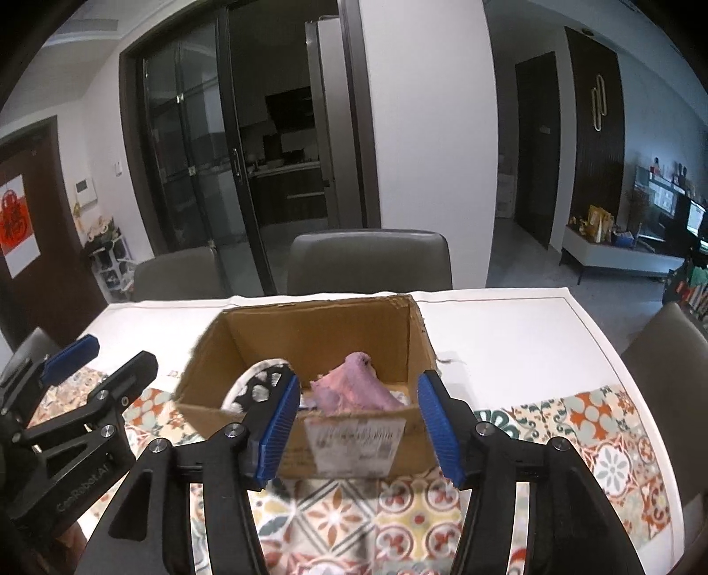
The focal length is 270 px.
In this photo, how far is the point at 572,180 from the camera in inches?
62.99

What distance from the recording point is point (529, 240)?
8.138 feet

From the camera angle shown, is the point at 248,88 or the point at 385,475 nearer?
the point at 385,475

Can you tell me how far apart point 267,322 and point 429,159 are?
112.3 cm

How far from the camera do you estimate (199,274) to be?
0.643m

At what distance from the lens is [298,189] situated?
119.59 inches

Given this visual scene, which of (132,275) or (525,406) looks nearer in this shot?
(525,406)

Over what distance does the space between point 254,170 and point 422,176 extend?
2698mm

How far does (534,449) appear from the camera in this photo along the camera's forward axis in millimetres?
67

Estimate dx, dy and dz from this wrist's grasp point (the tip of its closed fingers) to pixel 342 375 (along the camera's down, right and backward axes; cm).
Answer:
(4.7, -1.9, -18.6)

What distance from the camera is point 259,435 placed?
0.077 metres

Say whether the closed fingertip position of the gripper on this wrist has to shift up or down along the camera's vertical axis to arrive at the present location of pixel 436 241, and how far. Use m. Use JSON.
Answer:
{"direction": "up", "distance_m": 0.169}

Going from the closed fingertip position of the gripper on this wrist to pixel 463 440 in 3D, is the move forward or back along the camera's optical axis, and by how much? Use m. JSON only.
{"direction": "back", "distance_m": 0.054}

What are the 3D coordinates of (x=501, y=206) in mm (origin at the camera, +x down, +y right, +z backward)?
(-1222, 1782, -2915)

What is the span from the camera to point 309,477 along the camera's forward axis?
0.259 meters

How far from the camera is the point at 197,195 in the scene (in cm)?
135.8

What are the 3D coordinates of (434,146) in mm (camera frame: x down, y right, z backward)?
(-715, 344, -1051)

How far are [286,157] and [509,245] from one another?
2.867m

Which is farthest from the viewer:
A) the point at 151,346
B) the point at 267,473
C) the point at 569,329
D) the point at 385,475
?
the point at 151,346

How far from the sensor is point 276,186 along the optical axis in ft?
9.952

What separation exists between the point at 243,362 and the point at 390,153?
1.113 m

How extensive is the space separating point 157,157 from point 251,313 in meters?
1.763

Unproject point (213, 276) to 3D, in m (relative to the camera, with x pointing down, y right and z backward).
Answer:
(-0.074, -0.378, -0.640)

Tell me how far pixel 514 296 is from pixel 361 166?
94.7 centimetres

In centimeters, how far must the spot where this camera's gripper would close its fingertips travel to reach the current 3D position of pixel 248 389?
15.9

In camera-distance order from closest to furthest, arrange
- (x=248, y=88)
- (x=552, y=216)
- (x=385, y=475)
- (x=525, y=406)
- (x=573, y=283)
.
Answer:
(x=385, y=475) < (x=525, y=406) < (x=573, y=283) < (x=552, y=216) < (x=248, y=88)

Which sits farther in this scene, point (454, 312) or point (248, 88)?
point (248, 88)
